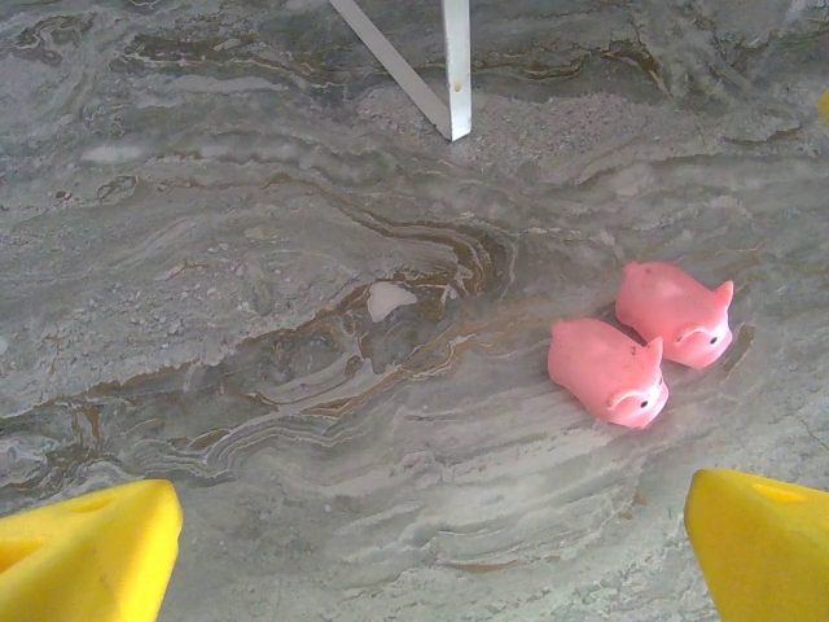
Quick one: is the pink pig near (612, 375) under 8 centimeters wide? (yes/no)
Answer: Yes
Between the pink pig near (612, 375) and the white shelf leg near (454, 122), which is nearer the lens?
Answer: The pink pig
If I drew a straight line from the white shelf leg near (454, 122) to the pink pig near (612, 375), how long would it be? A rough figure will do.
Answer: 14 centimeters
